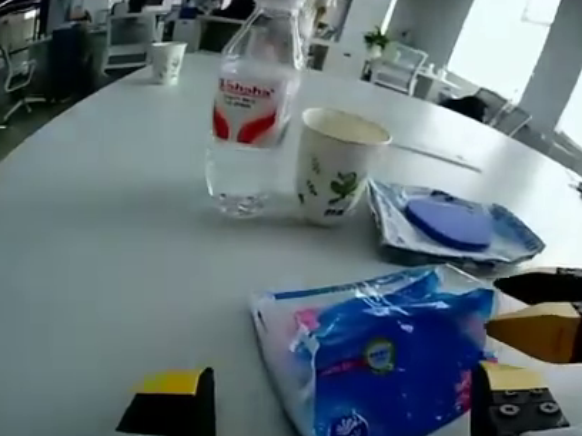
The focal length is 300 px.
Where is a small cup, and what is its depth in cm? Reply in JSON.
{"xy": [343, 146], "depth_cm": 19.2}
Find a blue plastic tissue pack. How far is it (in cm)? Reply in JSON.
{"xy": [368, 359], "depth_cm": 13.8}
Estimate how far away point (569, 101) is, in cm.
183.5
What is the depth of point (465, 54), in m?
3.23
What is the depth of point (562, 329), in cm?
10.7
